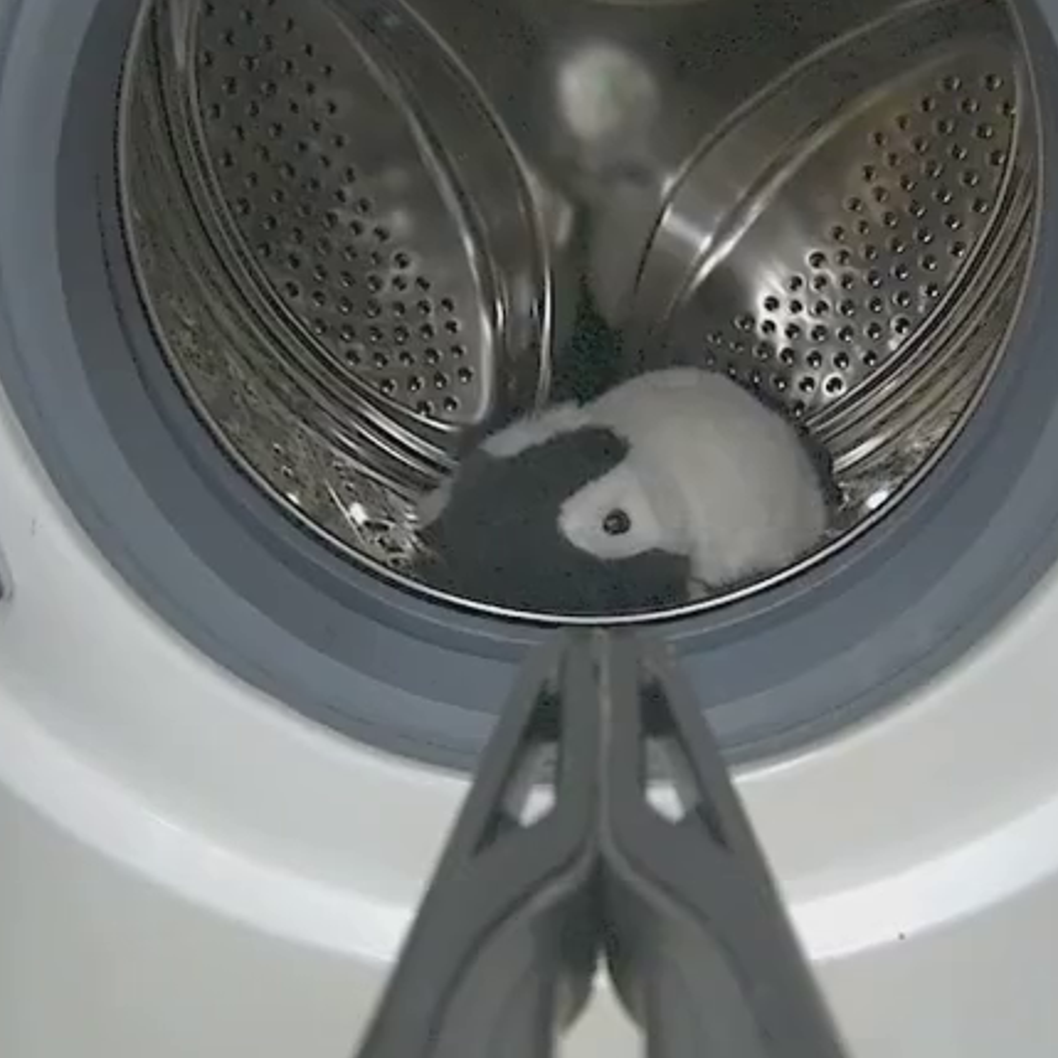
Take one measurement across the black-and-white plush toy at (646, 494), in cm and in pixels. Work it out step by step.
Physical size ≈ 15.7 cm
Opposite edges: (425, 570), (803, 441)
Apparent size = sqrt((803 - 425)^2 + (570 - 441)^2) = 399 px
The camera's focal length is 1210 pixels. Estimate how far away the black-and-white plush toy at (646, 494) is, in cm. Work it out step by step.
Depth = focal length * physical size / apparent size = 1210 * 15.7 / 399 = 47.6 cm
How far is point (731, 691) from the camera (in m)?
0.411
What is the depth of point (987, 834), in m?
0.426
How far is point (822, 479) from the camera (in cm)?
44.1
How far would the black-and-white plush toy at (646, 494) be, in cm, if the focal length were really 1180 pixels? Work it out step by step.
Depth = focal length * physical size / apparent size = 1180 * 15.7 / 399 = 46.4 cm
